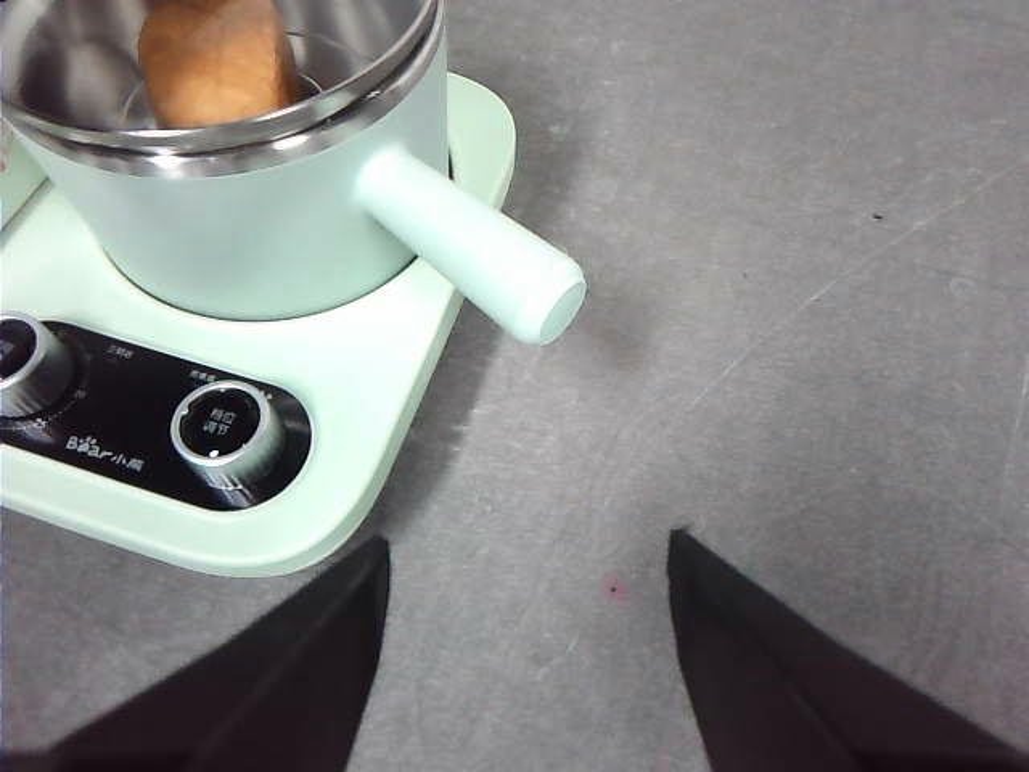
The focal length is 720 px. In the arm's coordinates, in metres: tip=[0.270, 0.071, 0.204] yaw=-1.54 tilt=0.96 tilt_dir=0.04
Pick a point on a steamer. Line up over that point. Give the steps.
Steamer: at (243, 211)
Spot straight below the gripper: (533, 732)
Gap right in the picture ≈ -0.094 m
Gap up in the picture ≈ 0.136 m
Picture right, in the arm's axes = (cos(yaw), sin(yaw)) = (cos(-1.54), sin(-1.54)) = (0.031, -1.000)
Picture up, in the arm's axes = (-sin(yaw), cos(yaw)) = (1.000, 0.031)
Move = gap right * picture right + gap up * picture up = -0.094 * (0.031, -1.000) + 0.136 * (1.000, 0.031) = (0.133, 0.098) m
Target = tip + move = (0.270, 0.071) + (0.133, 0.098) = (0.403, 0.169) m
Length of the move = sqrt(0.133^2 + 0.098^2) = 0.165 m
Lined up before moving (within 0.02 m)? 0.165 >= 0.02, so no
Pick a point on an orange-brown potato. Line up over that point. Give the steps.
Orange-brown potato: at (217, 55)
Spot straight below the gripper: (533, 732)
Gap right in the picture ≈ -0.103 m
Gap up in the picture ≈ 0.180 m
Picture right, in the arm's axes = (cos(yaw), sin(yaw)) = (cos(-1.54), sin(-1.54)) = (0.031, -1.000)
Picture up, in the arm's axes = (-sin(yaw), cos(yaw)) = (1.000, 0.031)
Move = gap right * picture right + gap up * picture up = -0.103 * (0.031, -1.000) + 0.180 * (1.000, 0.031) = (0.177, 0.109) m
Target = tip + move = (0.270, 0.071) + (0.177, 0.109) = (0.447, 0.180) m
Length of the move = sqrt(0.177^2 + 0.109^2) = 0.208 m
Lined up before moving (within 0.02 m)? 0.208 >= 0.02, so no
